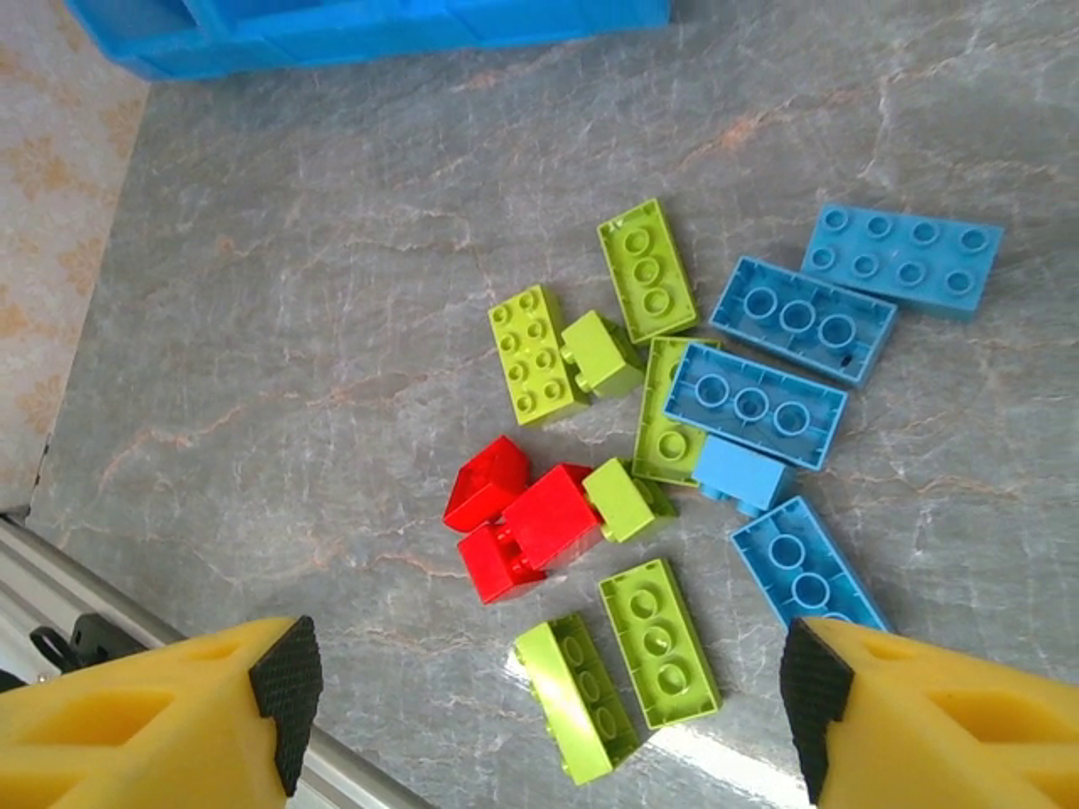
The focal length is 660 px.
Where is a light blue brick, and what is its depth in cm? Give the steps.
Location: (826, 327)
Endpoints: (725, 288), (883, 348)
Apparent size = sqrt((883 - 725)**2 + (348 - 288)**2) = 169 px
Actual size ~ 6.6 cm
Depth = focal length * actual size / apparent size = 660 * 6.6 / 169 = 25.8 cm
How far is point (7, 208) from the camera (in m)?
0.582
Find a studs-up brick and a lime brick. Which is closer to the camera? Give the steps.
Studs-up brick: at (928, 262), depth ~ 24.3 cm
Lime brick: at (526, 321), depth ~ 32.7 cm
Compare the depths: 24.3 < 32.7
Answer: studs-up brick
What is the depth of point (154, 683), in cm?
7.0
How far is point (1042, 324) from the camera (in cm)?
23.9
